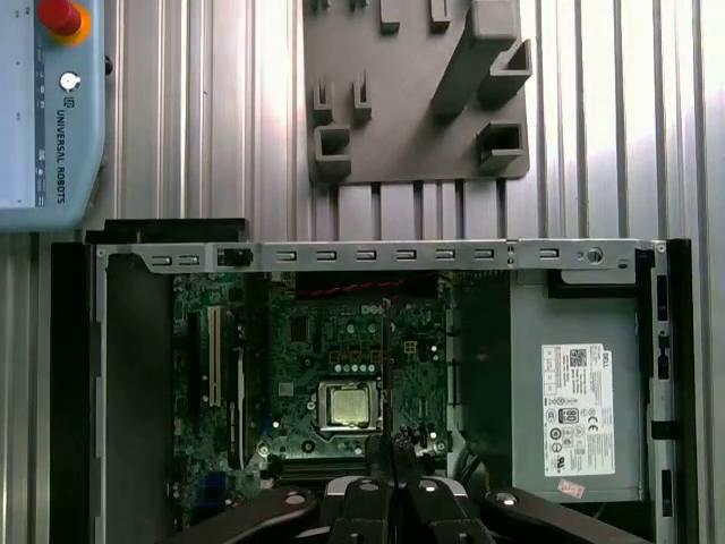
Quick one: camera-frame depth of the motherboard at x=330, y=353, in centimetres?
39.6 cm
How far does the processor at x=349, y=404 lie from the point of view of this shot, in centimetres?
39.6 cm
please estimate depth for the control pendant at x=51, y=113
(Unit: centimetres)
37.5 cm
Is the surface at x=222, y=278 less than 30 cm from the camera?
No
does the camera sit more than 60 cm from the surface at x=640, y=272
No
